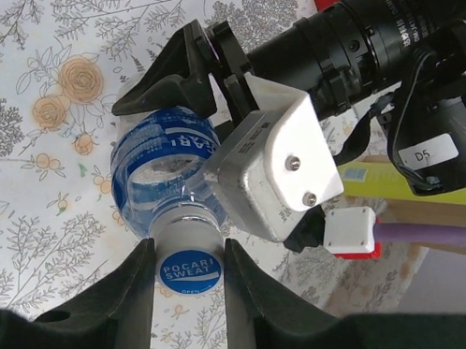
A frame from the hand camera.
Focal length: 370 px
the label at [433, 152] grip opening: 1.3 centimetres
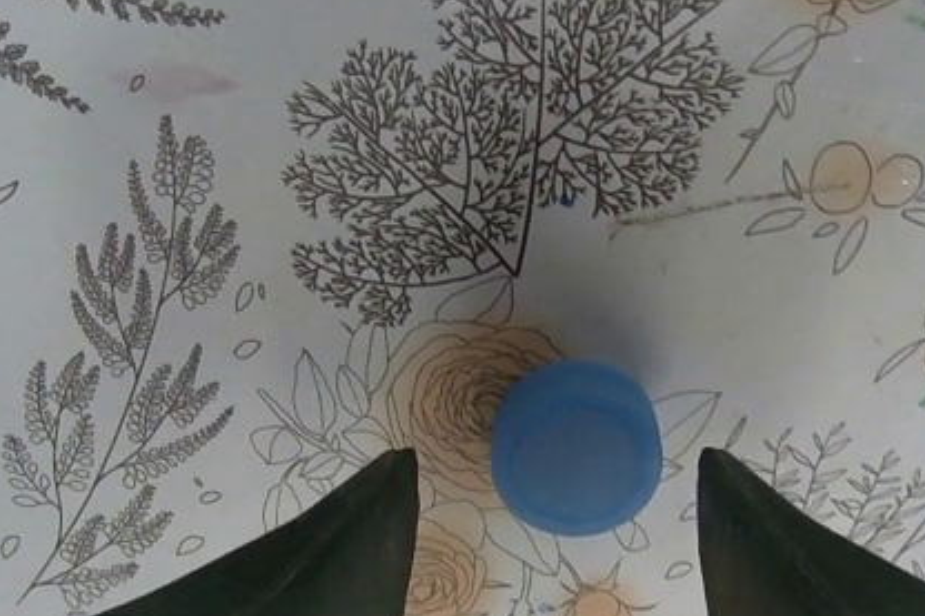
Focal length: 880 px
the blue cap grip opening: 3.1 centimetres
